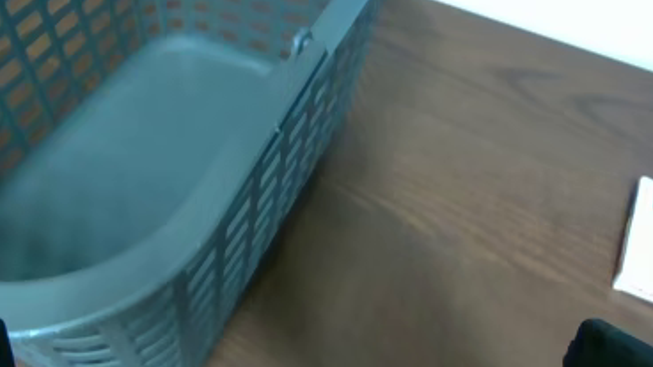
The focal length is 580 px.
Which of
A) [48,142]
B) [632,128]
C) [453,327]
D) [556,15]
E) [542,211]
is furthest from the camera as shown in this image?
[556,15]

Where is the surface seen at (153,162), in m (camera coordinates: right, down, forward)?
(-0.165, -0.020, 0.536)

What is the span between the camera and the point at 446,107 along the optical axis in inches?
25.05

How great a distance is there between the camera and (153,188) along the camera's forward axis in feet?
1.699

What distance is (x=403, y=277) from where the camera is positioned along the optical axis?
50.7 cm

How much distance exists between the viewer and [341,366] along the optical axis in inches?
17.98

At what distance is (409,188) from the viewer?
0.566m

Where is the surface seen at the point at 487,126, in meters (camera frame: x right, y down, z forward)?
(0.169, -0.061, 0.625)

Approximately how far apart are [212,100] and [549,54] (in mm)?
410

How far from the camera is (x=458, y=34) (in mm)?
716

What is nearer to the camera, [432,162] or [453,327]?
[453,327]

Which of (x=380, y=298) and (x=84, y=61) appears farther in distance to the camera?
(x=84, y=61)

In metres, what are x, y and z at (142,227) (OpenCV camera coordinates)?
(-0.160, 0.038, 0.493)

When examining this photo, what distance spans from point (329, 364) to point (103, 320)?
30.5 centimetres

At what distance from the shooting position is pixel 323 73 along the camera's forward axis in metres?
0.277

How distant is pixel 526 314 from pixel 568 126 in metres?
0.238

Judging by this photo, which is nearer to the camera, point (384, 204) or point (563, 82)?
point (384, 204)

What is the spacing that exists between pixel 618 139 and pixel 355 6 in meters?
0.451

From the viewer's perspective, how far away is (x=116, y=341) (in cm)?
24.7

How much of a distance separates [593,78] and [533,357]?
364 mm

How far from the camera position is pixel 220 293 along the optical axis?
351 mm

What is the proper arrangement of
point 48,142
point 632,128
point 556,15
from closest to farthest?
1. point 48,142
2. point 632,128
3. point 556,15

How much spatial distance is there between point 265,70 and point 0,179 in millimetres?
283
